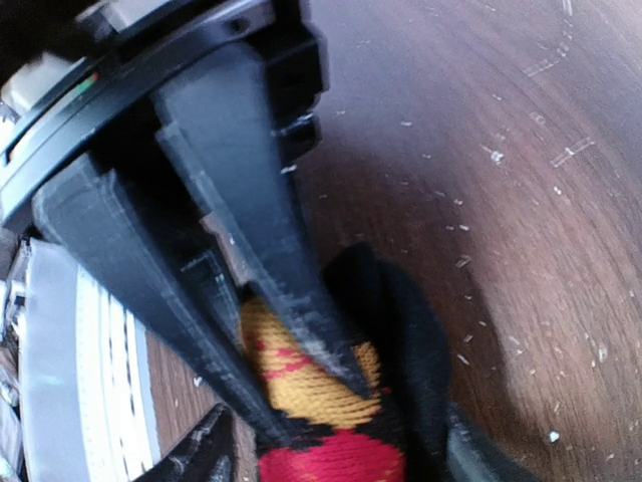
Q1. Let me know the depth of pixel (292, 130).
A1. Around 0.109 m

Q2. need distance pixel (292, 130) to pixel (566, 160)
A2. Around 0.093 m

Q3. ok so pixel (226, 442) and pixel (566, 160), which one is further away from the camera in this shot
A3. Pixel (566, 160)

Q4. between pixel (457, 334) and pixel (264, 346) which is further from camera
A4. Pixel (457, 334)

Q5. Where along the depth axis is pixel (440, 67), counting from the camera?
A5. Around 0.128 m

